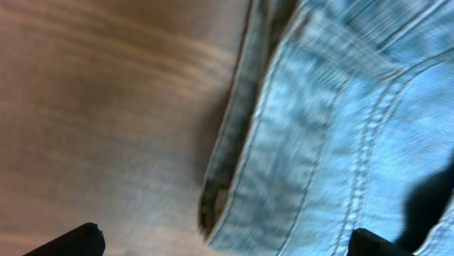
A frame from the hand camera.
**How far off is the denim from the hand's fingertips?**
81 millimetres

